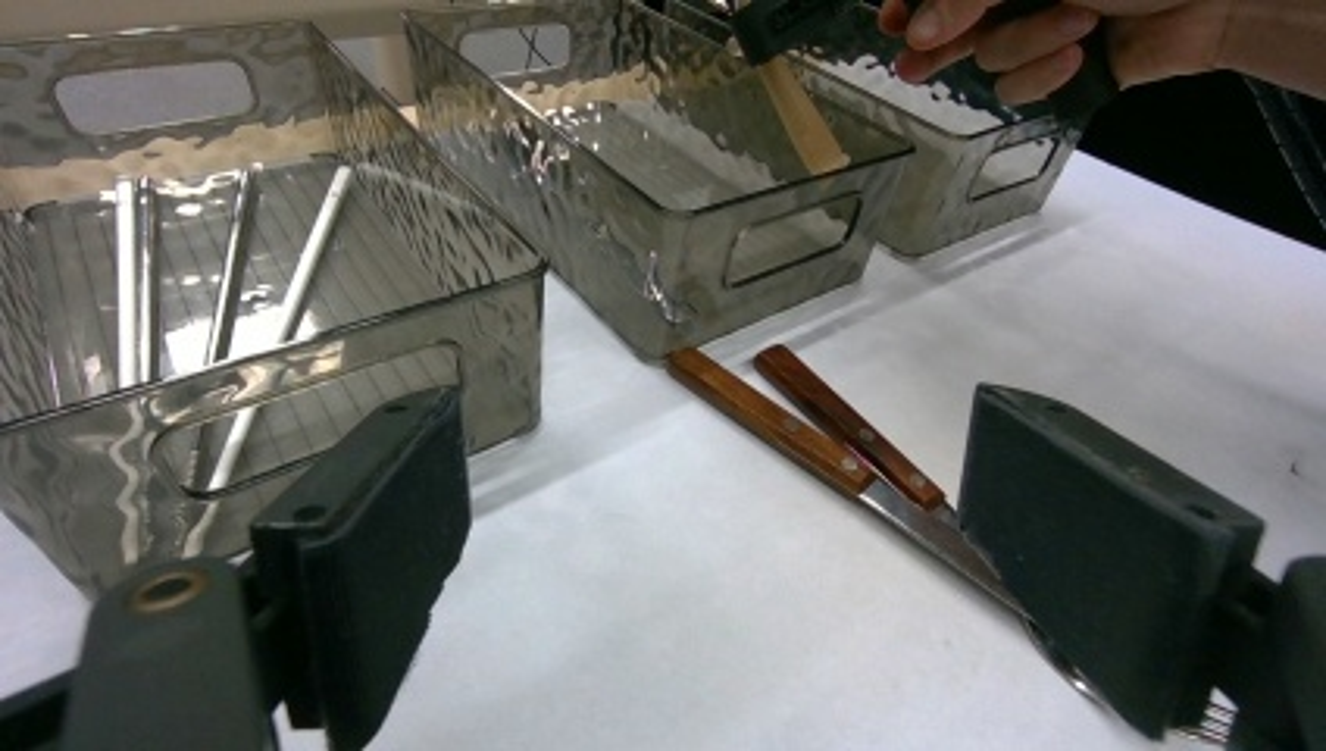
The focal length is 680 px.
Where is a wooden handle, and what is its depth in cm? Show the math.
Position in the image: (780, 367)
Edges: (765, 352), (933, 506)
Apparent span = √((933 - 765)² + (506 - 352)²) = 228 px
Physical span ≈ 9.5 cm
Depth = focal length · physical span / apparent span = 680 · 9.5 / 228 = 28.3 cm
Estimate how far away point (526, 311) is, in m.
0.22
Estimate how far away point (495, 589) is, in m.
0.21
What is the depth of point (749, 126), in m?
0.41
